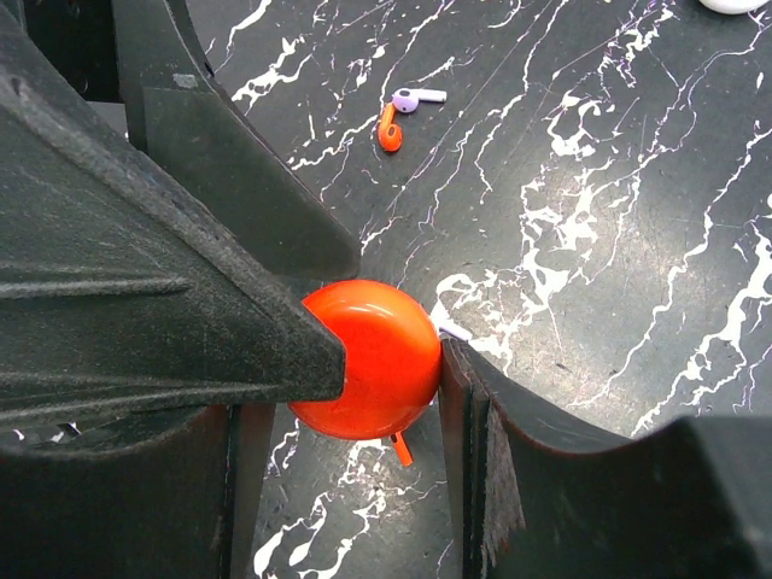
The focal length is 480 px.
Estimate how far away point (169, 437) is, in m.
0.071
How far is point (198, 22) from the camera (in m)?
0.327
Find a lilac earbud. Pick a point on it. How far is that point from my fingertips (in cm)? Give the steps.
Where the fingertips would meet: pixel (360, 347), depth ≈ 14.9 cm
Lilac earbud: pixel (405, 99), depth ≈ 28.5 cm
Forward = object depth - fingertip depth = 28.5 - 14.9 = 13.6 cm
Right of the fingertips ≈ 2.0 cm
Down from the fingertips ≈ -13.4 cm
Distance = √(forward² + right² + down²) = √(13.6² + 2.0² + (-13.4)²) = 19.2 cm
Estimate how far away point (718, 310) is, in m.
0.256
